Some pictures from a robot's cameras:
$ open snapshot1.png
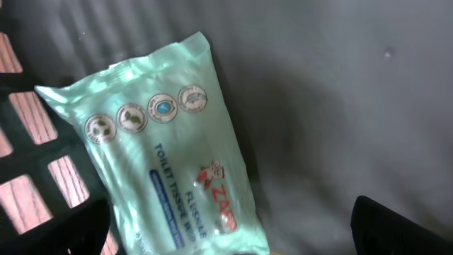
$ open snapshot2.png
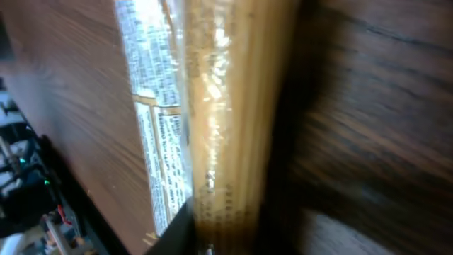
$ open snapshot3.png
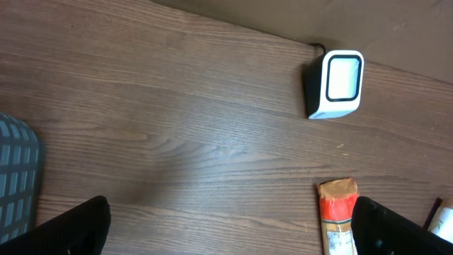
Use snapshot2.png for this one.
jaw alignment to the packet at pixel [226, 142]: 0.0 inches to the right; 1.6 inches up.
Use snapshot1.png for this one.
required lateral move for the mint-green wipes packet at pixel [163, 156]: Left.
